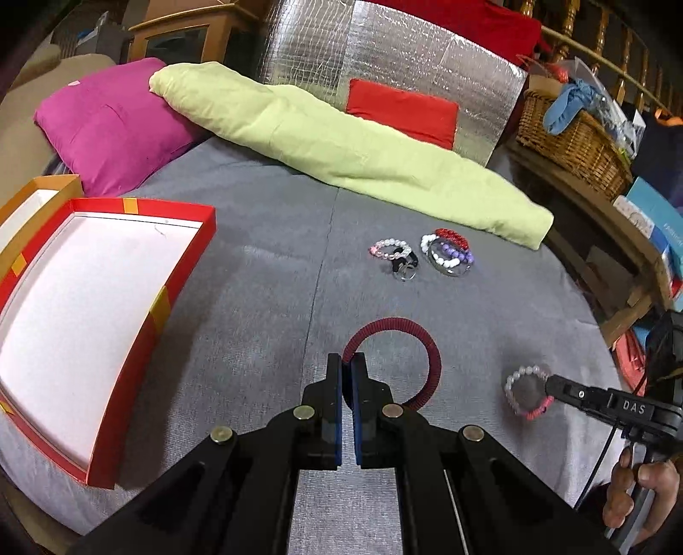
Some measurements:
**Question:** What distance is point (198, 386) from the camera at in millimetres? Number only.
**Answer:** 147

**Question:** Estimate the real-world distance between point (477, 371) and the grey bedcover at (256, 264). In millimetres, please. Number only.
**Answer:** 233

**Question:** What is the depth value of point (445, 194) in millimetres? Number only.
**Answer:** 444

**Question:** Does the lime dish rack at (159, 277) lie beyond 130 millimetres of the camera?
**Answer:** not in this picture

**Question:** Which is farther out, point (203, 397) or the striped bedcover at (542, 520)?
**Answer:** not visible

